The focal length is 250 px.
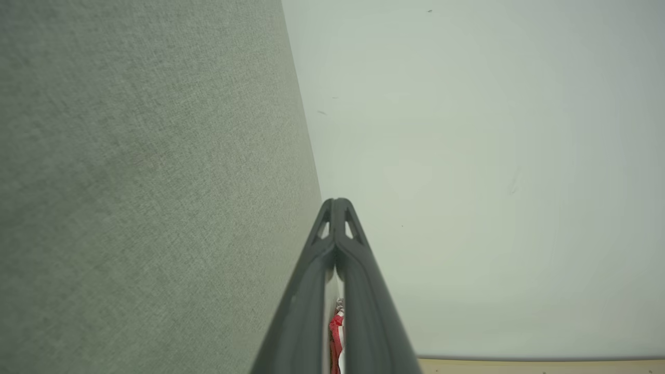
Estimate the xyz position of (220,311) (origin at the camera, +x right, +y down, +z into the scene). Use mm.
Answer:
(-93, 92, 202)

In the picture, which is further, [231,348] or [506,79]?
[506,79]

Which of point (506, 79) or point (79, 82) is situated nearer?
point (79, 82)

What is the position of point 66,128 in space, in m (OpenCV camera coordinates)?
(-0.117, -0.031, 0.103)

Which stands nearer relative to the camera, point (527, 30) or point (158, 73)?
point (158, 73)

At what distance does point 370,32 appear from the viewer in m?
0.474

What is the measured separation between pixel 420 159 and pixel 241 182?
1.591 feet

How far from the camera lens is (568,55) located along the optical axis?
455 mm

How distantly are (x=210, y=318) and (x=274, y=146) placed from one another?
0.200 meters

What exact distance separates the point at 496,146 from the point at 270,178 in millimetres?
520

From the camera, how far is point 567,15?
41.8cm

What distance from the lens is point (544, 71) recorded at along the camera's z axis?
0.478m

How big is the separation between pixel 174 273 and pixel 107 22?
0.473ft

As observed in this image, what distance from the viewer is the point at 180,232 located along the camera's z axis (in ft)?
0.541

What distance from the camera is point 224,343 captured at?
20.9 cm

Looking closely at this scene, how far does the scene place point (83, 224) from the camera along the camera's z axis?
0.111 metres

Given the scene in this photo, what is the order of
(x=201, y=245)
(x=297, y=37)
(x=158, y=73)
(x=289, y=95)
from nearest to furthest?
1. (x=158, y=73)
2. (x=201, y=245)
3. (x=289, y=95)
4. (x=297, y=37)

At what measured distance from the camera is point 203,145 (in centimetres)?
18.5

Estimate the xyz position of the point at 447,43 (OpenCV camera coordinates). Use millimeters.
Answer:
(216, -300, 474)

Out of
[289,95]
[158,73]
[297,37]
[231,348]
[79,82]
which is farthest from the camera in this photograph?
[297,37]

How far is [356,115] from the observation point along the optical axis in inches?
22.43

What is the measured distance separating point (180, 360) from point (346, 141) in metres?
0.524

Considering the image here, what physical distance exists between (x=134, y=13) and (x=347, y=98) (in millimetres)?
457
